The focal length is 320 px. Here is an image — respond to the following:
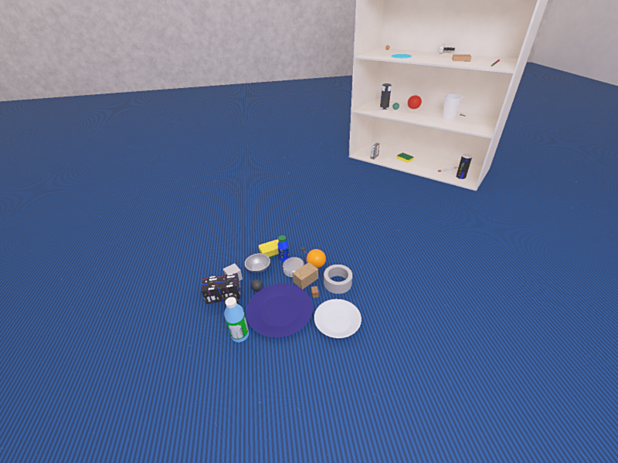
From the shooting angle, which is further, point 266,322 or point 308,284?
point 308,284

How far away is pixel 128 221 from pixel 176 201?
0.814 feet

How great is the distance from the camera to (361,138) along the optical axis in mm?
2098

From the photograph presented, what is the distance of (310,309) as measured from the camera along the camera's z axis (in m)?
1.102

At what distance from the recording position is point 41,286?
4.097ft

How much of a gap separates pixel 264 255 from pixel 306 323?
365 mm

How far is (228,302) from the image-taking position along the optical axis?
0.943 m

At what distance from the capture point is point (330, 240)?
1412 millimetres

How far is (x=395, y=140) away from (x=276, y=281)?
1399mm

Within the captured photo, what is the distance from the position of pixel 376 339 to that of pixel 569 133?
228.6 cm

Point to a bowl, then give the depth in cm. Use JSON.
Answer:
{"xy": [257, 263], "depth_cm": 130.5}

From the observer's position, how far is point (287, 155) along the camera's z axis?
6.942 ft

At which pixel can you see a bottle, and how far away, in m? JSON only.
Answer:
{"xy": [235, 320], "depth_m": 0.960}

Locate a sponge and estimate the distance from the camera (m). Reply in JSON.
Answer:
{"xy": [269, 248], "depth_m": 1.322}

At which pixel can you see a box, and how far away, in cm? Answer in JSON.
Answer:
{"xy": [305, 275], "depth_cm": 117.6}

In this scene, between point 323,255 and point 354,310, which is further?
point 323,255

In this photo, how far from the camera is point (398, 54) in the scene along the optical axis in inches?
66.81

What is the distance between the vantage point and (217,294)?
1.131 m

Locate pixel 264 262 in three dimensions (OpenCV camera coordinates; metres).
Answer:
(-0.181, 0.127, 1.301)

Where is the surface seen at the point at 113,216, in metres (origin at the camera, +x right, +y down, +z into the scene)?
(-0.987, -0.076, 1.617)

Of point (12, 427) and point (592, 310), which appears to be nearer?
point (12, 427)
